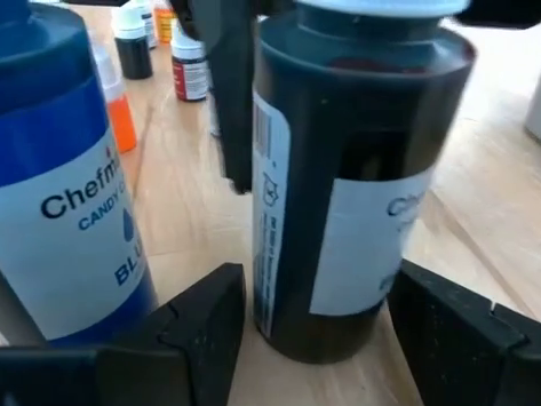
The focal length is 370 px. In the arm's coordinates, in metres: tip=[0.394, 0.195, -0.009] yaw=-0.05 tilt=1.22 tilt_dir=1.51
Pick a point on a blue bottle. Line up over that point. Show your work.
Blue bottle: at (28, 172)
Going straight down, the gripper lands at: (316, 279)
Offset right in the image ≈ -0.048 m
Offset up in the image ≈ -0.027 m (measured in the arm's xy plane; from this camera angle, the point appears above the landing spot)
Image right, in the arm's axes = (cos(yaw), sin(yaw)) = (cos(-0.05), sin(-0.05)) = (0.999, -0.050)
Image up, in the arm's axes = (-sin(yaw), cos(yaw)) = (0.050, 0.999)
Move = offset right · image right + offset up · image up = -0.048 · (0.999, -0.050) + (-0.027) · (0.050, 0.999) = (-0.049, -0.025) m
Target = tip + move = (0.394, 0.195) + (-0.049, -0.025) = (0.345, 0.170) m
Length of the move = √((-0.049)² + (-0.025)²) = 0.055 m
Already lined up (within 0.02 m)? 0.055 ≥ 0.02, so no
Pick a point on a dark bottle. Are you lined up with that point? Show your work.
Dark bottle: at (352, 172)
Going straight down, the gripper lands at: (316, 279)
Offset right in the image ≈ 0.000 m
Offset up in the image ≈ -0.022 m (measured in the arm's xy plane; from this camera angle, the point appears above the landing spot)
Image right, in the arm's axes = (cos(yaw), sin(yaw)) = (cos(-0.05), sin(-0.05)) = (0.999, -0.050)
Image up, in the arm's axes = (-sin(yaw), cos(yaw)) = (0.050, 0.999)
Move = offset right · image right + offset up · image up = 0.000 · (0.999, -0.050) + (-0.022) · (0.050, 0.999) = (-0.001, -0.022) m
Target = tip + move = (0.394, 0.195) + (-0.001, -0.022) = (0.393, 0.173) m
Length of the move = √((-0.001)² + (-0.022)²) = 0.022 m
Lined up (within 0.02 m)? 0.022 ≥ 0.02, so no
